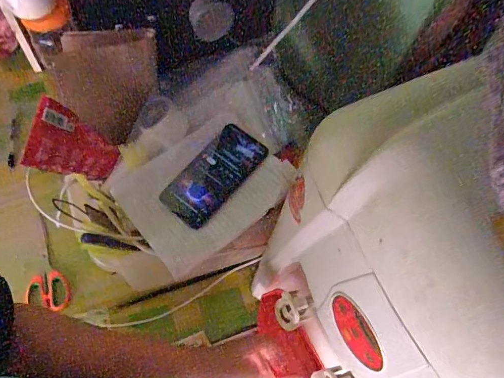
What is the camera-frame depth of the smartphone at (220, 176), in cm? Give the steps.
Edges: (252, 136), (177, 216)
True span across the line of sight ≈ 15.2 cm
Apparent span = √((252 - 177)² + (216 - 136)²) = 110 px
Focal length ≈ 370 px
Distance = focal length × true span / apparent span = 370 × 15.2 / 110 = 51.1 cm
